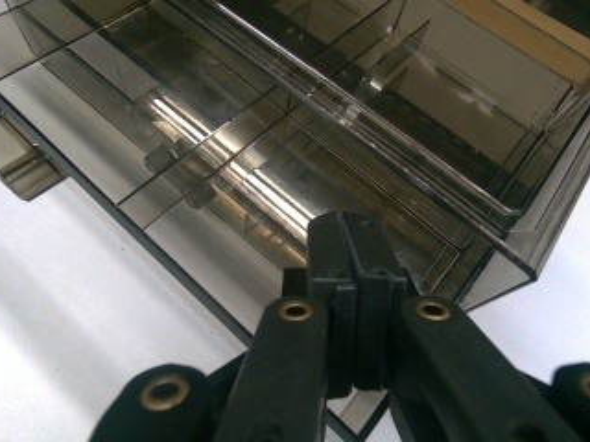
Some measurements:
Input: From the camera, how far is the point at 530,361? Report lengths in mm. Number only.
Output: 183
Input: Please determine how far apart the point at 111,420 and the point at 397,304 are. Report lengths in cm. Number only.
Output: 4.9
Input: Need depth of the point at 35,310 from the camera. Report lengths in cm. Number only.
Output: 16.7
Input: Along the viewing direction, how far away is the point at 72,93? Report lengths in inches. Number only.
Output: 8.6
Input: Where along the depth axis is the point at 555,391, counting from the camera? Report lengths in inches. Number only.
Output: 2.2
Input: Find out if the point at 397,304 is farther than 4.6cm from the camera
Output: Yes.
